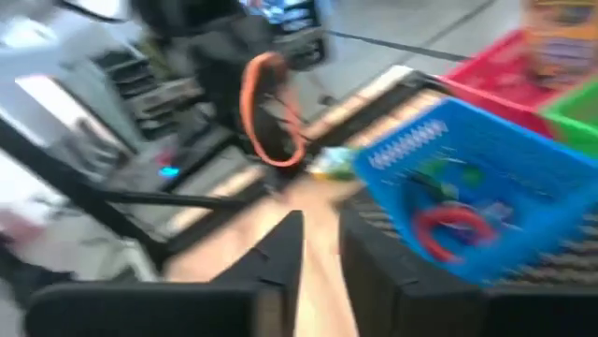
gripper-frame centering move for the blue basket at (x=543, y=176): 16.1 cm to the right, 2.1 cm down
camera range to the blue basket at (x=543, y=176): 20.8 cm
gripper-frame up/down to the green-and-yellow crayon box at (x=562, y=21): 8.3 cm up
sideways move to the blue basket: 16.1 cm to the right
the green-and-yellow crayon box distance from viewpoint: 25.1 cm
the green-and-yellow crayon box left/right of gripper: right
